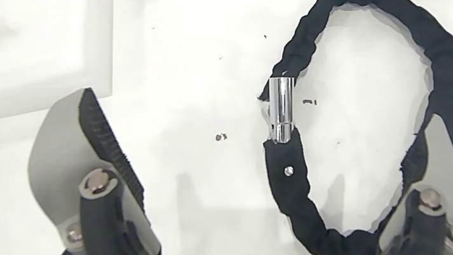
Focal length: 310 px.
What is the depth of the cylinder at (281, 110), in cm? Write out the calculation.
True span: about 5.0 cm
Edge pixels: (281, 77), (281, 143)
Span in pixels = 143 - 77 = 66 px
Distance from the camera = focal length * true span / span in pixels = 310 * 5.0 / 66 = 23.5 cm
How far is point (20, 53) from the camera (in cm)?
25.0
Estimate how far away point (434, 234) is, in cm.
7.6
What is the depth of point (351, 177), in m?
0.236
